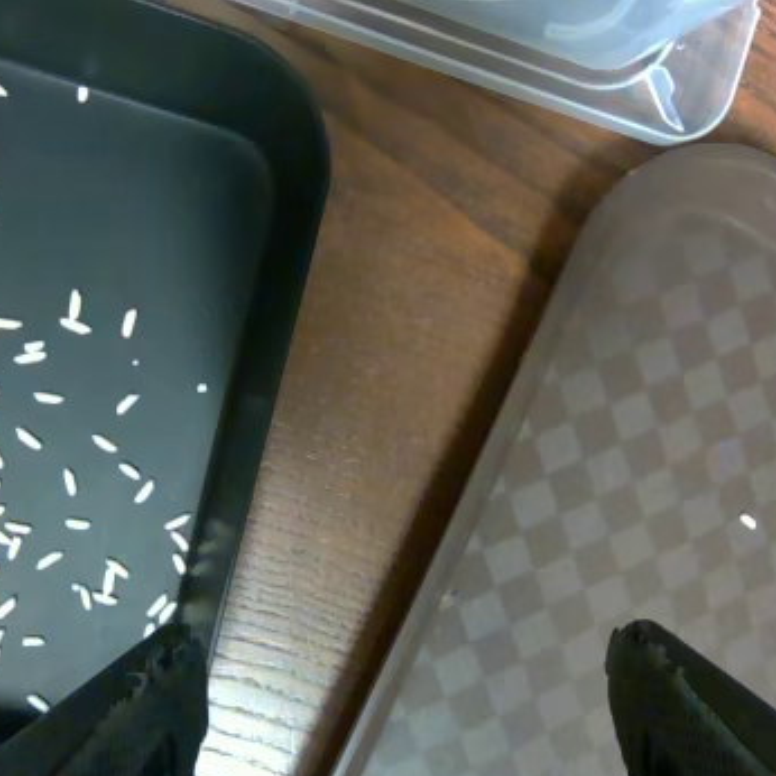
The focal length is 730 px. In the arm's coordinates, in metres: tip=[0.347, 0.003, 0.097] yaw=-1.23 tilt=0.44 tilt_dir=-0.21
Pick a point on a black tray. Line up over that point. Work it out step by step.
Black tray: pixel (160, 180)
Spot straight below the gripper: (306, 491)
Error right in the image: about -0.036 m
Error up in the image: about 0.080 m
Image right, in the arm's axes = (cos(yaw), sin(yaw)) = (cos(-1.23), sin(-1.23)) = (0.334, -0.942)
Image up, in the arm's axes = (-sin(yaw), cos(yaw)) = (0.942, 0.334)
Move = error right * image right + error up * image up = -0.036 * (0.334, -0.942) + 0.080 * (0.942, 0.334) = (0.063, 0.061) m
New position = tip + move = (0.347, 0.003) + (0.063, 0.061) = (0.410, 0.064) m
Distance to move = sqrt(0.063^2 + 0.061^2) = 0.088 m
Lined up to begin with (within 0.02 m)? 0.088 >= 0.02, so no
